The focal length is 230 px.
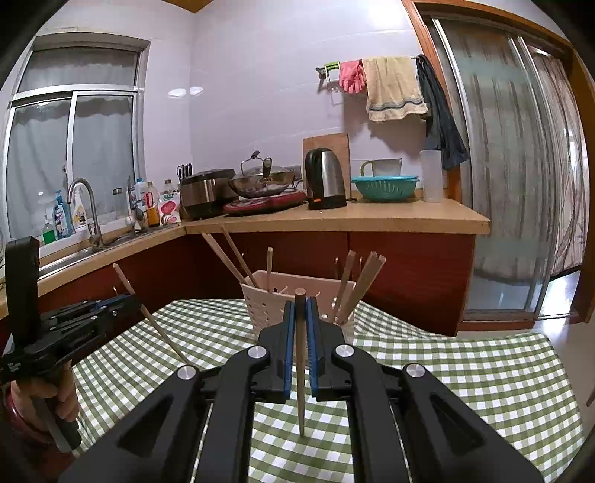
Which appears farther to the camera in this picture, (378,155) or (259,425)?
(378,155)

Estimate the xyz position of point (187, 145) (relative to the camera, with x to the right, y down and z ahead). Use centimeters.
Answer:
(-87.0, -81.4, 147.8)

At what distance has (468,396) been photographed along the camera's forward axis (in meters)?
0.214

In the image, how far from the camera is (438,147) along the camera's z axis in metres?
0.803

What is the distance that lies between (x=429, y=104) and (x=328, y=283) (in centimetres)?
98.3

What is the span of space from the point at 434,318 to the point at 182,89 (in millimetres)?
2155

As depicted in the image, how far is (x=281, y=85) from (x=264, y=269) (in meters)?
1.089

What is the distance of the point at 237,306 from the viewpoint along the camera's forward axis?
616 mm

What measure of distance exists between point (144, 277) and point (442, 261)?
1.038 metres

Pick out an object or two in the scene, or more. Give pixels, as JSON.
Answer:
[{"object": "lighter chopstick", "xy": [301, 372]}]

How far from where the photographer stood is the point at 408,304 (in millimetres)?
620

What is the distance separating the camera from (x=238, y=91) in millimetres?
1222

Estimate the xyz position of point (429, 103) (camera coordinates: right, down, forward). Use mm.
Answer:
(589, -666, 751)

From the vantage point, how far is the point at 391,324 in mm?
528

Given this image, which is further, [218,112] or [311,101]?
[218,112]

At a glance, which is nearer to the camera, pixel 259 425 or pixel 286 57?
pixel 259 425

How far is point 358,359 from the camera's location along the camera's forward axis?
0.076m

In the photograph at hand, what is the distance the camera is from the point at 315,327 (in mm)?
98
